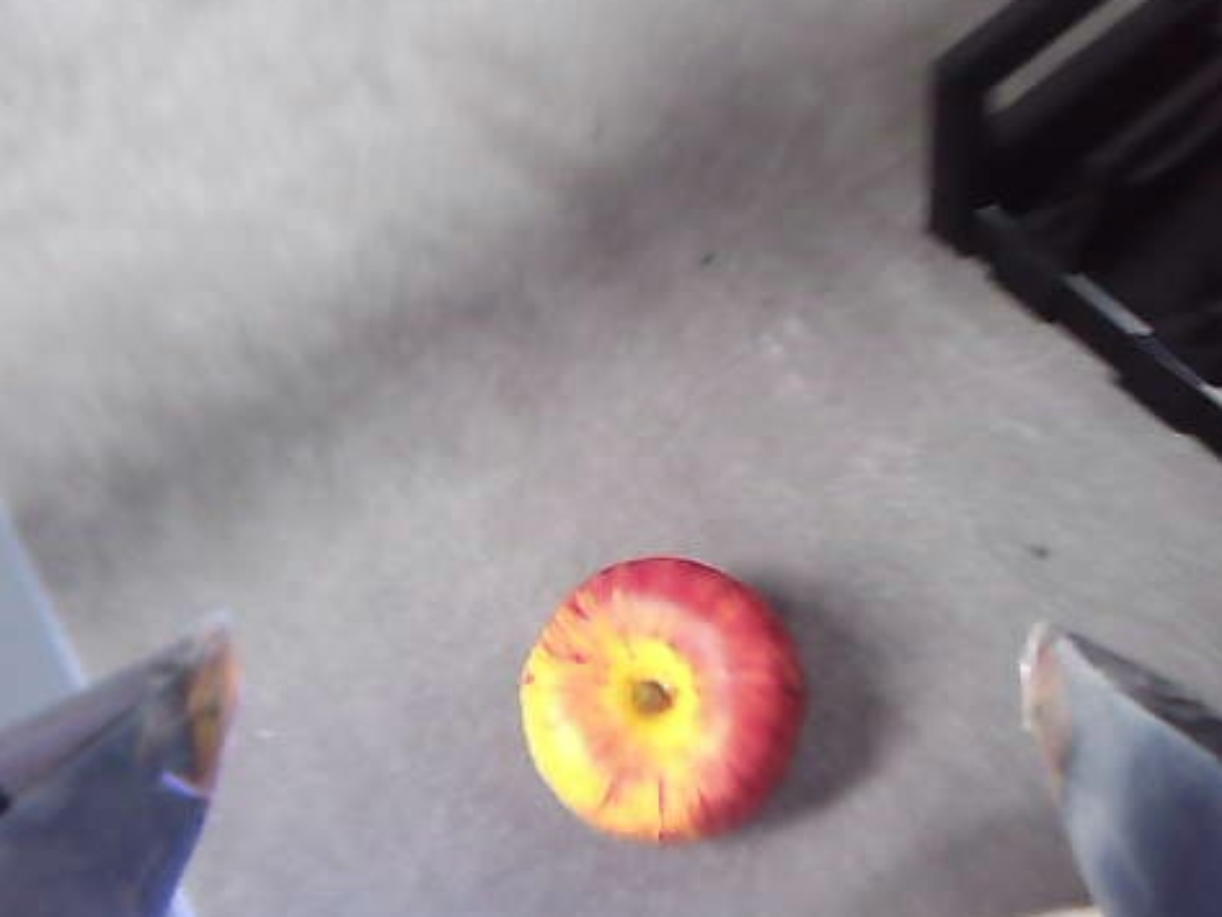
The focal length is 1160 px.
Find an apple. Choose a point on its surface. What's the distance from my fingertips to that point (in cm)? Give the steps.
Where the fingertips would meet: pixel (637, 658), depth ≈ 13.4 cm
Apple: pixel (660, 683), depth ≈ 27.3 cm
Forward = object depth − fingertip depth = 27.3 − 13.4 = 13.9 cm
Right of the fingertips ≈ 0.5 cm
Down from the fingertips ≈ 3.3 cm
Total distance = √(forward² + right² + down²) = √(13.9² + 0.5² + 3.3²) = 14.3 cm
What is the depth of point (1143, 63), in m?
0.35
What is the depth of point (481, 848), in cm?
32.6
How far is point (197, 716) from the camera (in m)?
0.12
